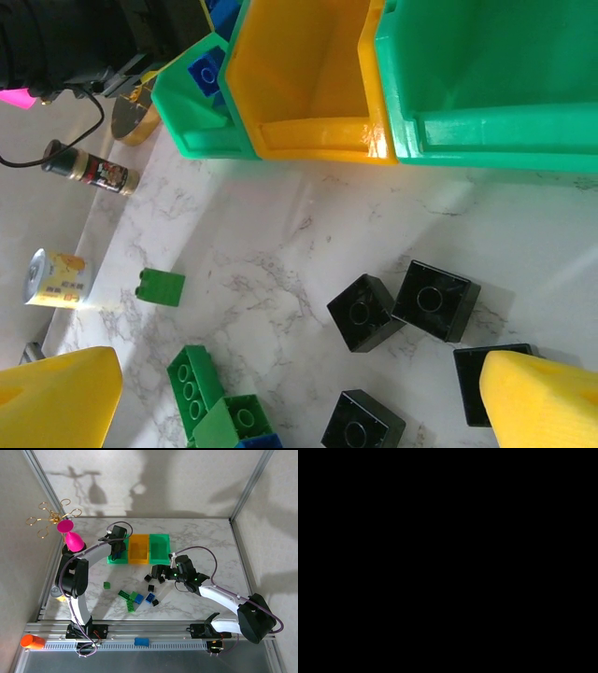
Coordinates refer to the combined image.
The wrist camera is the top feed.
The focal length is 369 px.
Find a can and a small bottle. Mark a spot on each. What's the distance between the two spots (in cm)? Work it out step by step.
Can: at (55, 278), depth ≈ 47.6 cm
Small bottle: at (88, 168), depth ≈ 45.3 cm
Difference in the image plane ≈ 15.1 cm
Depth difference = 47.6 − 45.3 = 2.3 cm
Straight-line distance = √(difference in the image plane² + depth difference²) = √(15.1² + 2.3²) = 15.3 cm
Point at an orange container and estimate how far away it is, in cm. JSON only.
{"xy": [309, 76], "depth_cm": 30.3}
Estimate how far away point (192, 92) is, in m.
0.359
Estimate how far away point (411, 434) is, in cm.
19.3
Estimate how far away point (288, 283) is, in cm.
27.6
